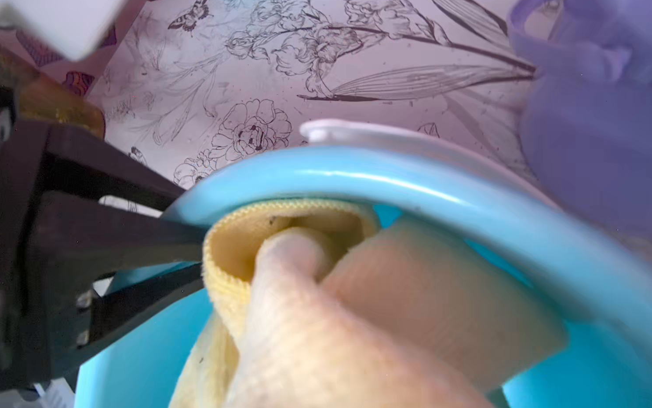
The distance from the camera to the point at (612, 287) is 7.0 cm.
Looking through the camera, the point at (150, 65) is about 44.0 cm away.
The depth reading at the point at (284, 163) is 8.7 cm.
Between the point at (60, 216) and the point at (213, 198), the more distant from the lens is the point at (213, 198).
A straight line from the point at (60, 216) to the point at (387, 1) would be 39.0 cm long.
